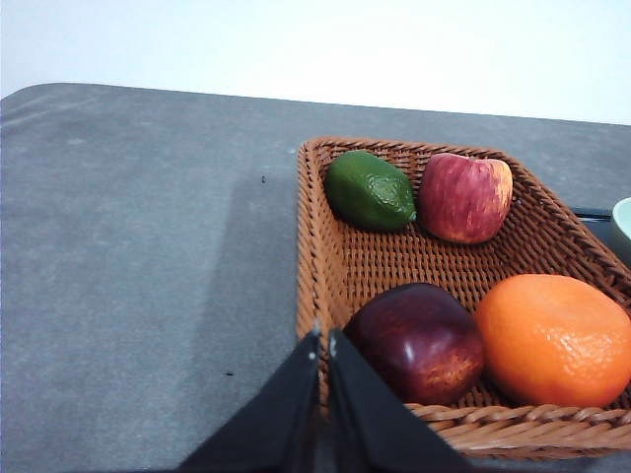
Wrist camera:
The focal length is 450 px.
What's the depth to pixel (434, 315)?
Answer: 20.7 centimetres
Please report the distance between the lens and pixel (174, 25).
Answer: 63.2 centimetres
Does pixel (361, 431) appear deeper in the image than pixel (7, 427)? Answer yes or no.
Answer: no
camera to pixel (3, 238) distance pls
Answer: 33.8 centimetres
